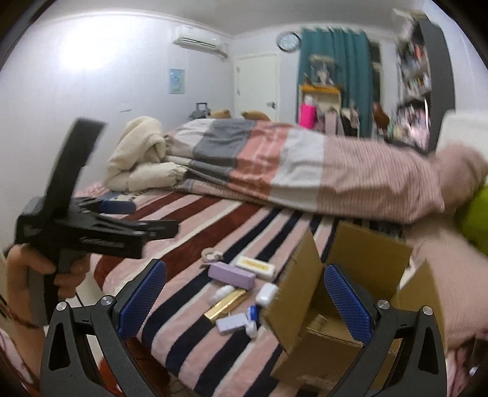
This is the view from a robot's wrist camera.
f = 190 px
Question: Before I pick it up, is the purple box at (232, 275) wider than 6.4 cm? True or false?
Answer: false

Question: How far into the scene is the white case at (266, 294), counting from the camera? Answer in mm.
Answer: It's 320 mm away.

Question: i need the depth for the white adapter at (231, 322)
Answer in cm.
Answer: Maybe 27.0 cm.

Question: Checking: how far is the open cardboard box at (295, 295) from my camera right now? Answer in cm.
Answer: The camera is 17.0 cm from the open cardboard box at (295, 295).

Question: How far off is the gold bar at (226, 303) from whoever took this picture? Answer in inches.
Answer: Maybe 11.8 in.

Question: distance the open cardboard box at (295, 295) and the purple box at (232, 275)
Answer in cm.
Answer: It's about 19.1 cm.

